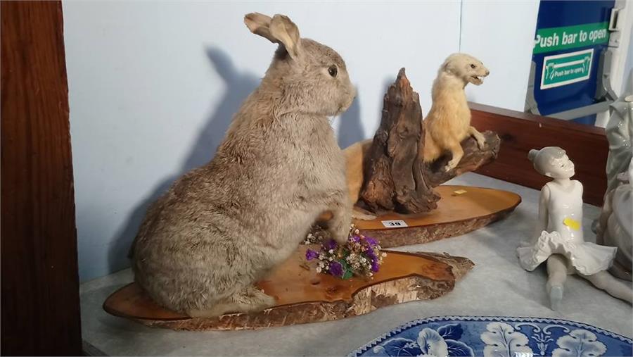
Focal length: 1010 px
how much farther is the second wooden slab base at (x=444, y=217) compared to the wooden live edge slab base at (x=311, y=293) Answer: ~21.0 cm
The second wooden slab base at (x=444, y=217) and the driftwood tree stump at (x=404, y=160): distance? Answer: ~9.8 cm
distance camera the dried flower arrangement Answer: ~114.9 cm
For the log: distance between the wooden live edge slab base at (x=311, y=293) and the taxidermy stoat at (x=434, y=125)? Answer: ~34.8 cm
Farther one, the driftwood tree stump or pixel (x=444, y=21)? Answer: pixel (x=444, y=21)
